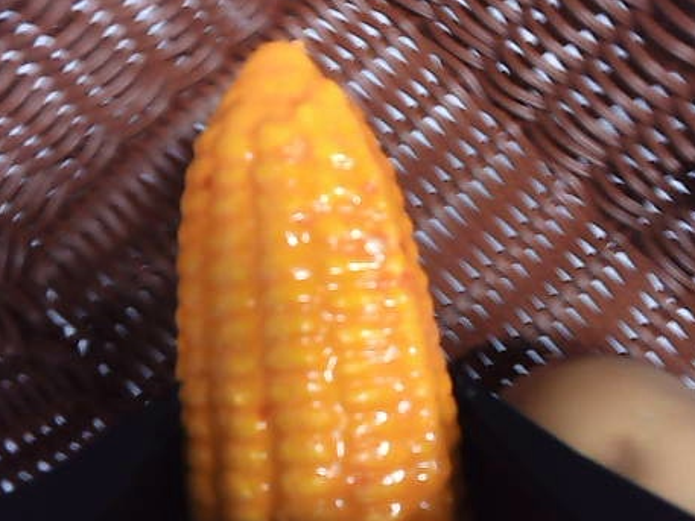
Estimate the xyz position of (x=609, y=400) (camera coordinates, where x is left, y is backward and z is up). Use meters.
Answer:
(-0.063, -0.170, -0.034)

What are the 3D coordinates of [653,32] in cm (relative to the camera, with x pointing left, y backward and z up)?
(-8.0, -18.5, 6.0)

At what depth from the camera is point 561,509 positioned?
0.274 ft

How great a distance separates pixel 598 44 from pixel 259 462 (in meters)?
0.150

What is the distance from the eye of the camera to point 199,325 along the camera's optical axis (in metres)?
0.109

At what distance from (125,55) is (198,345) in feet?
0.401

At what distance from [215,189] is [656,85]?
0.452 feet

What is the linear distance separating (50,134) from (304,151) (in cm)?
12.1

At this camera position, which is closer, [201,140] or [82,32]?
[201,140]

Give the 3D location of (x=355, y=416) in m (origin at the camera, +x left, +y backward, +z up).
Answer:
(-0.001, -0.099, -0.023)

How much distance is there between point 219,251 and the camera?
0.107m

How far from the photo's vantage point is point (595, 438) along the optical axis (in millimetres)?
162

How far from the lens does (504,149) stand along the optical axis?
0.678 ft

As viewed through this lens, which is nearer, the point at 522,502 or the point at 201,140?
the point at 522,502

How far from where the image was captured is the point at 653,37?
186 millimetres

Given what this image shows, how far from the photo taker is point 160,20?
196 millimetres

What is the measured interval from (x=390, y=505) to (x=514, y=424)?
0.92 inches

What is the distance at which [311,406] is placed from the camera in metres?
0.099

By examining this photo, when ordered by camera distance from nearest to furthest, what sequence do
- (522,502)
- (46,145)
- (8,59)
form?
(522,502), (8,59), (46,145)

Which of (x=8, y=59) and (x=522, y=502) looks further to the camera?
(x=8, y=59)

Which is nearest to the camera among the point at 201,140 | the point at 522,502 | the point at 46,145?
the point at 522,502

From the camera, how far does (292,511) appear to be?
9.7cm

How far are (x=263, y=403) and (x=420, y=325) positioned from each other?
2.8cm
